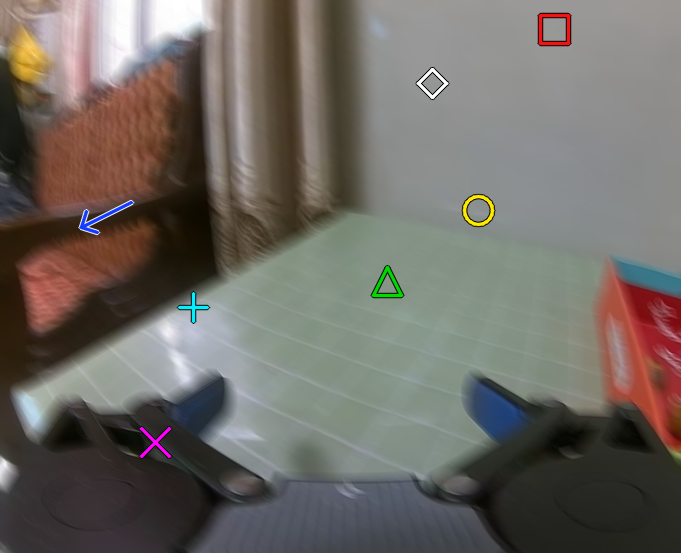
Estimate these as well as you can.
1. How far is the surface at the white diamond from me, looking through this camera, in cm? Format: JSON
{"estimate_cm": 49.3}
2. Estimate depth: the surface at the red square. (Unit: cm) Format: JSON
{"estimate_cm": 35.5}
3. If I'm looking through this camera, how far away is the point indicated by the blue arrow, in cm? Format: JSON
{"estimate_cm": 43.6}
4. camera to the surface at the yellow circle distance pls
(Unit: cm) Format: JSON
{"estimate_cm": 53.0}
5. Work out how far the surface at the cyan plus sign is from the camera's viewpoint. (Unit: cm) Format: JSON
{"estimate_cm": 31.4}
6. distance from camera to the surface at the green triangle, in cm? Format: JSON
{"estimate_cm": 35.6}
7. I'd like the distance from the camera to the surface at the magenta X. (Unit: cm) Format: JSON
{"estimate_cm": 7.2}
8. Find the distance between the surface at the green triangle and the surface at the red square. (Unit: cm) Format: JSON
{"estimate_cm": 43.7}
